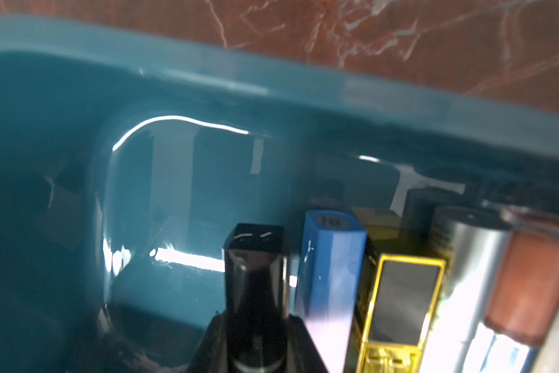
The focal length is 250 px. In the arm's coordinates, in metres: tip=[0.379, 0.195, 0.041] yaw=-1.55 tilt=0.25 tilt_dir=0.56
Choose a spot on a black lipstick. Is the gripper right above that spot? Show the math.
Black lipstick: at (256, 267)
Where the gripper would land: (256, 325)
Gap right in the picture: about 0.002 m
Gap up in the picture: about 0.034 m
Picture right, in the arm's axes = (cos(yaw), sin(yaw)) = (cos(-1.55), sin(-1.55)) = (0.021, -1.000)
Picture up, in the arm's axes = (-sin(yaw), cos(yaw)) = (1.000, 0.021)
Move = gap right * picture right + gap up * picture up = 0.002 * (0.021, -1.000) + 0.034 * (1.000, 0.021) = (0.034, -0.001) m
New position = tip + move = (0.379, 0.195) + (0.034, -0.001) = (0.413, 0.194) m
Distance to move = sqrt(0.034^2 + (-0.001)^2) = 0.034 m
Lined up (within 0.02 m)? 0.034 >= 0.02, so no
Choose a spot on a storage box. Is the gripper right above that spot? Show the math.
Storage box: at (176, 59)
Where the gripper would land: (256, 325)
Gap right in the picture: about -0.009 m
Gap up in the picture: about 0.080 m
Picture right, in the arm's axes = (cos(yaw), sin(yaw)) = (cos(-1.55), sin(-1.55)) = (0.021, -1.000)
Picture up, in the arm's axes = (-sin(yaw), cos(yaw)) = (1.000, 0.021)
Move = gap right * picture right + gap up * picture up = -0.009 * (0.021, -1.000) + 0.080 * (1.000, 0.021) = (0.080, 0.011) m
New position = tip + move = (0.379, 0.195) + (0.080, 0.011) = (0.459, 0.206) m
Distance to move = sqrt(0.080^2 + 0.011^2) = 0.081 m
Lined up (within 0.02 m)? 0.081 >= 0.02, so no
